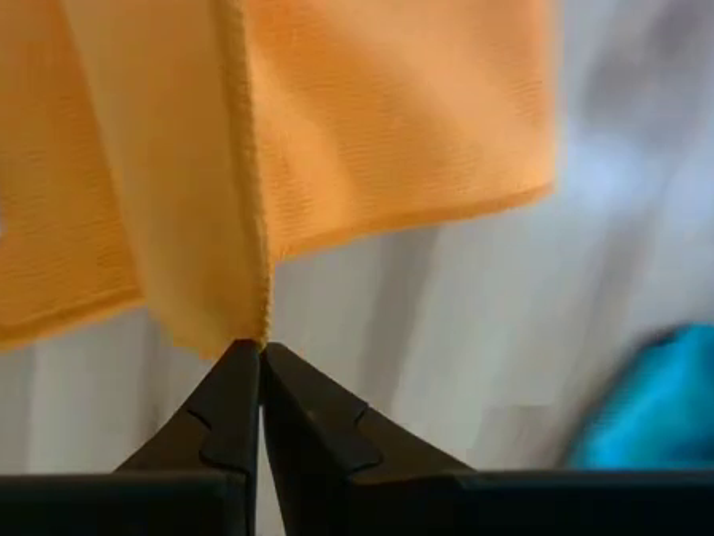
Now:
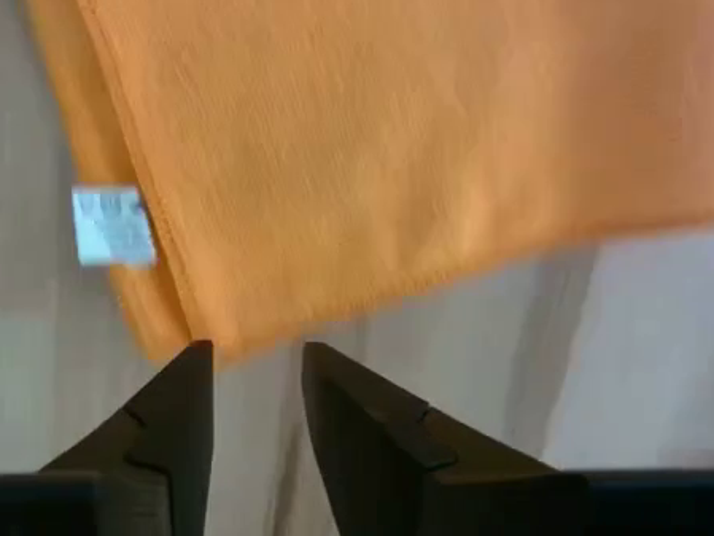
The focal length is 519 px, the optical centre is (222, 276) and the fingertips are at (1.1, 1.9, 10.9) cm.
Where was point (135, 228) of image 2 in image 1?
out of view
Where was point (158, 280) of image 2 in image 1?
[0, 257]
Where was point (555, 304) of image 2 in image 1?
[401, 277]
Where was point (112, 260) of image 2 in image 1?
out of view
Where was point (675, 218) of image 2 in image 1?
[478, 205]
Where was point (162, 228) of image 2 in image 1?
[6, 199]
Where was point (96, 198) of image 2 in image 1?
out of view
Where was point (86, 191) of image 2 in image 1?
out of view
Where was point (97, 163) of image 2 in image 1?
out of view
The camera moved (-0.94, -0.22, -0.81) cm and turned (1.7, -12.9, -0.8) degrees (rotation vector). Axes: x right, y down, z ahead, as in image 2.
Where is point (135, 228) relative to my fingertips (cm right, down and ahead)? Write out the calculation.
In image 1: out of view, so can't triangulate
Depth ≈ 14.8 cm
Right of the camera = (x - centre x) * depth / focal length = (135 - 222) * 14.8 / 519 = -2.5 cm
Down from the camera = (y - centre y) * depth / focal length = (228 - 276) * 14.8 / 519 = -1.4 cm
From the fingertips = (right, down, depth) - fingertips = (-2.5, -1.4, 14.8) - (1.1, 1.9, 10.9) = (-3.6, -3.3, 3.9) cm
Between the fingers? no
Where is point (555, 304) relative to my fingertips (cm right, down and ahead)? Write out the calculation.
In image 1: (401, 277)
Lens distortion: small, but the shift is too small to rely on once the turn is undone
Depth ≈ 16.9 cm
Right of the camera ≈ 11.0 cm
Down from the camera ≈ 0.9 cm
From the fingertips = (right, down, depth) - fingertips = (11.0, 0.9, 16.9) - (1.1, 1.9, 10.9) = (9.9, -1.0, 6.0) cm
Between the fingers? no
